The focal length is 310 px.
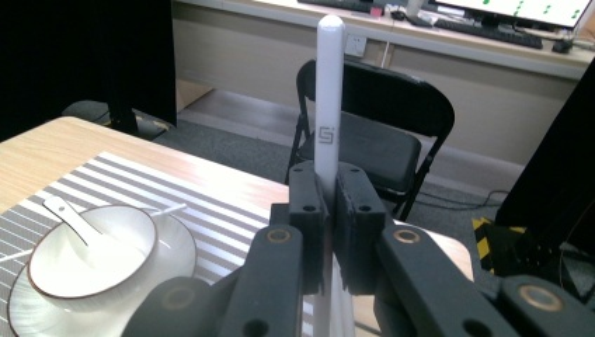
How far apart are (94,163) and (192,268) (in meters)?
0.310

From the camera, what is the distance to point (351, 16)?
1.346 metres

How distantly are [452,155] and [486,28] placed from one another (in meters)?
0.672

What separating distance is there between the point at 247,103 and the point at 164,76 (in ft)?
2.639

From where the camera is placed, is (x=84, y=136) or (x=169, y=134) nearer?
(x=84, y=136)

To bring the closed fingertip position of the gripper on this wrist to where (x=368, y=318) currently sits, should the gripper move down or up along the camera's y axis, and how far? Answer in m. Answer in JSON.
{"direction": "down", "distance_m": 0.170}

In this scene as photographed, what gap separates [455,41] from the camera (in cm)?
123.5

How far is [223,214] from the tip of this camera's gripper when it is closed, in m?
0.373

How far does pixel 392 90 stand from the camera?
0.763 metres

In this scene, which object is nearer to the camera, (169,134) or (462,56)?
(462,56)

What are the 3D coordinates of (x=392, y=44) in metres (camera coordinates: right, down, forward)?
(0.418, -0.538, 1.327)

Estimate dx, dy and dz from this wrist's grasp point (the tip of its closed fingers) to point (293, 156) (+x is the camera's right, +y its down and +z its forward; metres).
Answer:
(-0.018, -0.045, 0.962)

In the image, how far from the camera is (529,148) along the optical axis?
1.405 m

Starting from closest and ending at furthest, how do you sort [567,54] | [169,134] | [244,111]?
1. [567,54]
2. [169,134]
3. [244,111]

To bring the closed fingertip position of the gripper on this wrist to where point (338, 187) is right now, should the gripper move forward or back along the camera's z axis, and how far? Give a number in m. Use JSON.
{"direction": "back", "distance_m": 0.020}

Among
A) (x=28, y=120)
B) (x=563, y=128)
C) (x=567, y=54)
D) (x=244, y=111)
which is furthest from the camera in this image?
(x=244, y=111)

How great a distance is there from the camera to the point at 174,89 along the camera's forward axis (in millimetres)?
1461

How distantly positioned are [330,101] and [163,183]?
0.471 metres

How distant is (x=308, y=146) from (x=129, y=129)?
1166 millimetres

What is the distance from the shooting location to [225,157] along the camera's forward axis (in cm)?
163.4

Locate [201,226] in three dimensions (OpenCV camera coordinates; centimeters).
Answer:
(-13.6, 8.5, 43.6)

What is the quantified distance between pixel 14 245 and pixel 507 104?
1.627 meters

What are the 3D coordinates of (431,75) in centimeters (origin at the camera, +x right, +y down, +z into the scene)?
(60.1, -41.2, 135.3)

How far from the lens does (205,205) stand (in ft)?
1.541

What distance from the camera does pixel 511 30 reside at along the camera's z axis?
135.2 centimetres

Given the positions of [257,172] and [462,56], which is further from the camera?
[257,172]

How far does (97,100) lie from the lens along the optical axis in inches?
66.43
